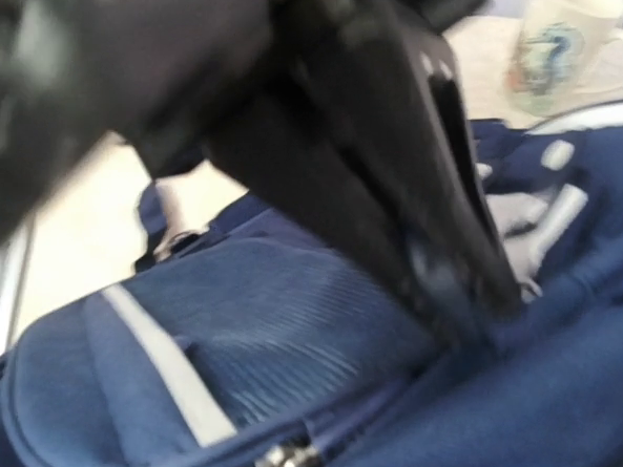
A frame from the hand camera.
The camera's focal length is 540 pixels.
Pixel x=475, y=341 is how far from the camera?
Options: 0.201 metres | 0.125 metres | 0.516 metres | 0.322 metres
0.125 metres
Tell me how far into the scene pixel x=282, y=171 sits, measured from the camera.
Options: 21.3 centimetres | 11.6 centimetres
11.6 centimetres
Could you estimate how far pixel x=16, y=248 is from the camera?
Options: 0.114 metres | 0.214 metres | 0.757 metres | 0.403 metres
0.403 metres
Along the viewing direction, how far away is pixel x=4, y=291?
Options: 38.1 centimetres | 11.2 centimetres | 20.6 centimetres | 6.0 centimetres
38.1 centimetres
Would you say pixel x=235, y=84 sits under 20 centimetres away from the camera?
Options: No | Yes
Yes
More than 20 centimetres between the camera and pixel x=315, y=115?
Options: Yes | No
No
